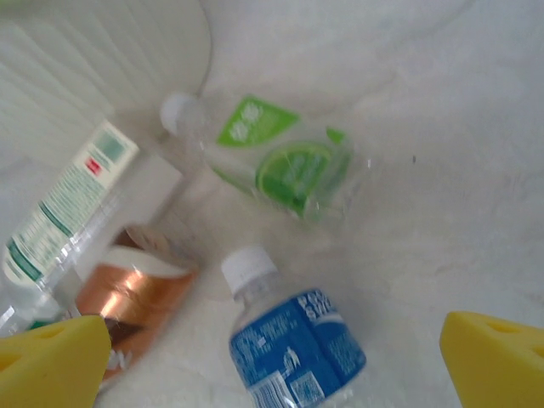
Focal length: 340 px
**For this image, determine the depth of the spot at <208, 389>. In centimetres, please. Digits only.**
22.0

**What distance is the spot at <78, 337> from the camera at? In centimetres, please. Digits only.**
8.0

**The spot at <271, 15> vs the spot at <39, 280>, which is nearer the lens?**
spot at <39, 280>

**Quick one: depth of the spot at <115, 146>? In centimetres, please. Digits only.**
21.5

